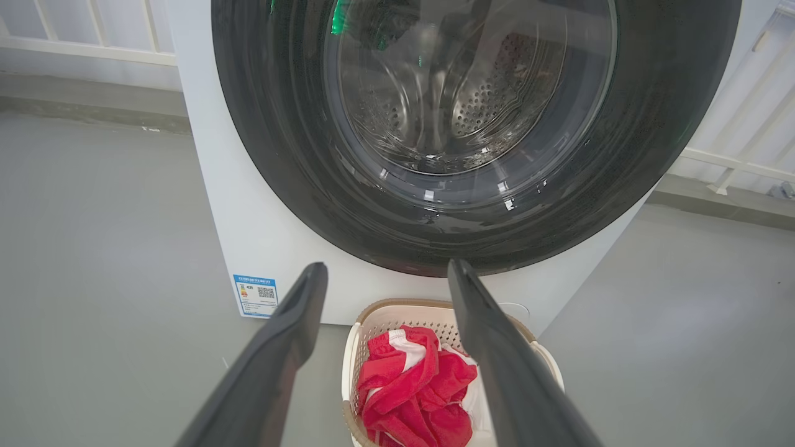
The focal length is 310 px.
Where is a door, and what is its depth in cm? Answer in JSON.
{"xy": [471, 236], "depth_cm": 44.2}
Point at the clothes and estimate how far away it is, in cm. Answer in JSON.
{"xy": [410, 385], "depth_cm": 40.1}
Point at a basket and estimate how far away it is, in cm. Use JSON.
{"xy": [386, 310], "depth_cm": 52.4}
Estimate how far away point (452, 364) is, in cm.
45.8
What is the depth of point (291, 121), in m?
0.359
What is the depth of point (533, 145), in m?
0.413
